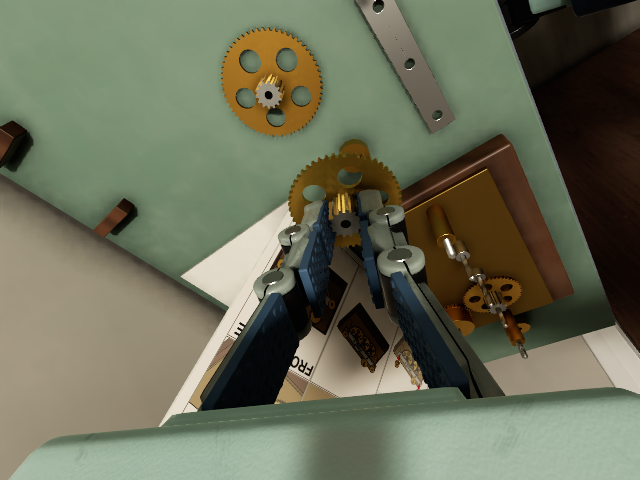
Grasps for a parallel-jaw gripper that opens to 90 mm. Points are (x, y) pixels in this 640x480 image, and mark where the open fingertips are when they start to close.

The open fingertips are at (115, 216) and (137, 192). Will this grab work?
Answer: No

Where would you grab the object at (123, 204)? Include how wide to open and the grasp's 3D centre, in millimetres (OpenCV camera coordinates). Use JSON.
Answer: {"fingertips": [[99, 204], [132, 225]], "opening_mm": 35, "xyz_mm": [-210, -25, 331]}

